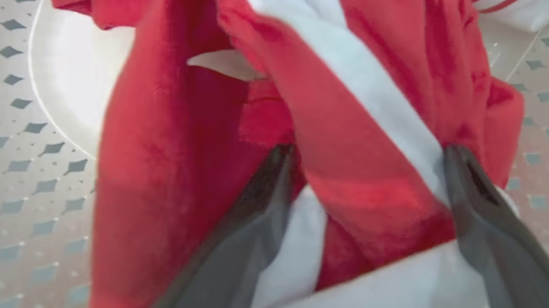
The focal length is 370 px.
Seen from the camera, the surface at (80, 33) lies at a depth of 16.2 centimetres.
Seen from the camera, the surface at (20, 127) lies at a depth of 15.2 centimetres.
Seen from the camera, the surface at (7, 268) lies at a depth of 12.6 centimetres.
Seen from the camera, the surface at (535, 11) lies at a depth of 14.2 centimetres.
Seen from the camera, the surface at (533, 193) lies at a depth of 13.2 centimetres.
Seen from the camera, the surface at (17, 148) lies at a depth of 15.0 centimetres.
